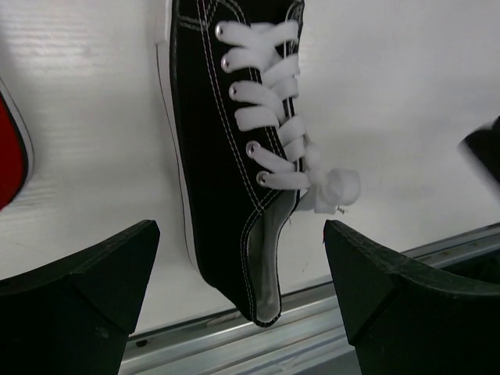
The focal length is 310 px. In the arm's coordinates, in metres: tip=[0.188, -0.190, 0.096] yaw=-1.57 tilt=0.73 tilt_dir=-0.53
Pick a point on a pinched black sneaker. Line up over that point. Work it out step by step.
Pinched black sneaker: at (228, 58)
Going straight down, the gripper lands at: (211, 199)
Gap right in the picture ~ 0.010 m
Gap up in the picture ~ 0.081 m
Picture right, in the arm's axes = (cos(yaw), sin(yaw)) = (cos(-1.57), sin(-1.57)) = (0.001, -1.000)
Picture up, in the arm's axes = (-sin(yaw), cos(yaw)) = (1.000, 0.001)
Move = gap right * picture right + gap up * picture up = 0.010 * (0.001, -1.000) + 0.081 * (1.000, 0.001) = (0.081, -0.010) m
Target = tip + move = (0.188, -0.190) + (0.081, -0.010) = (0.269, -0.200) m
Distance to move = sqrt(0.081**2 + (-0.010)**2) = 0.082 m
Lined up already (within 0.02 m)? 0.082 >= 0.02, so no
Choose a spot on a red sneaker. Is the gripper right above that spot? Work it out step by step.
Red sneaker: at (16, 150)
Going straight down, the gripper lands at: (211, 199)
Gap right in the picture ~ -0.099 m
Gap up in the picture ~ 0.036 m
Picture right, in the arm's axes = (cos(yaw), sin(yaw)) = (cos(-1.57), sin(-1.57)) = (0.001, -1.000)
Picture up, in the arm's axes = (-sin(yaw), cos(yaw)) = (1.000, 0.001)
Move = gap right * picture right + gap up * picture up = -0.099 * (0.001, -1.000) + 0.036 * (1.000, 0.001) = (0.036, 0.099) m
Target = tip + move = (0.188, -0.190) + (0.036, 0.099) = (0.224, -0.091) m
Distance to move = sqrt(0.036**2 + 0.099**2) = 0.105 m
Lined up (within 0.02 m)? 0.105 >= 0.02, so no
